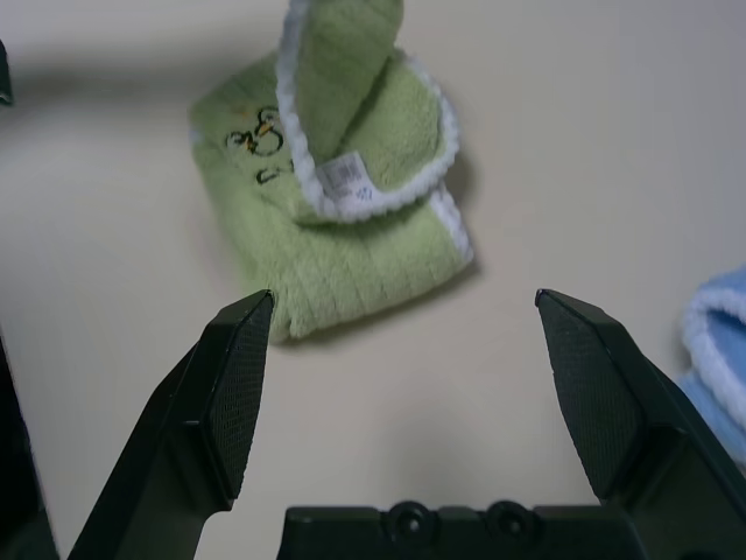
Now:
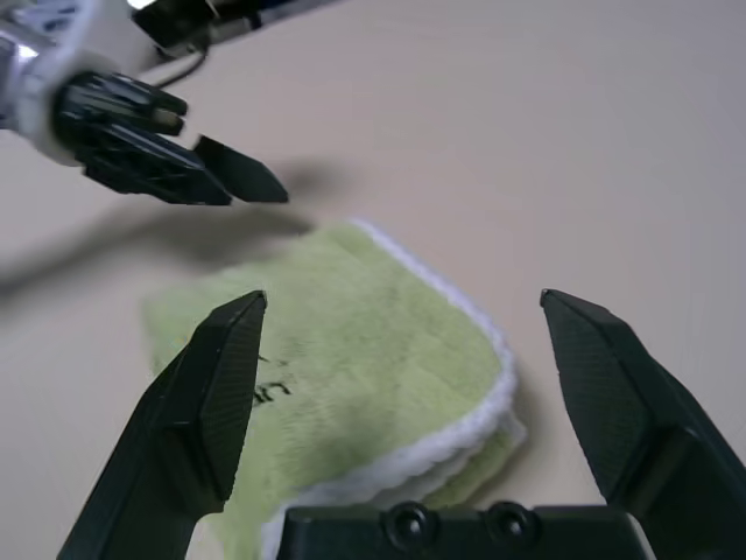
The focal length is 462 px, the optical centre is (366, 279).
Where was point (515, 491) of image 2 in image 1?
[467, 340]
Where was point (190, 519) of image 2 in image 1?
on the gripper
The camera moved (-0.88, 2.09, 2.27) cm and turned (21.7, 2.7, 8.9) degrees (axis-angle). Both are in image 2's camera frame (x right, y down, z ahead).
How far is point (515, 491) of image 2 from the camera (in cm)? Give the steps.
In image 1: (467, 340)
Lens distortion: small
With the camera's turn undone = (467, 340) rotated by (-21.7, -2.7, -8.9) degrees = (479, 517)
Shift in x = 479 - 515 = -36 px
Pixels from centre = 479 - 366 = 113 px
Depth = (focal length * move right - pixels from centre * move ahead) / shift = (462 * (-0.88) - 113 * 2.27) / (-36) = (-406.56 - 256.51) / (-36) = -663.07 / (-36) = 18.4 cm
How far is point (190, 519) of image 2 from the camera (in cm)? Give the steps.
In image 1: it moves with the camera, so can't triangulate
Estimated depth: about 8.5 cm
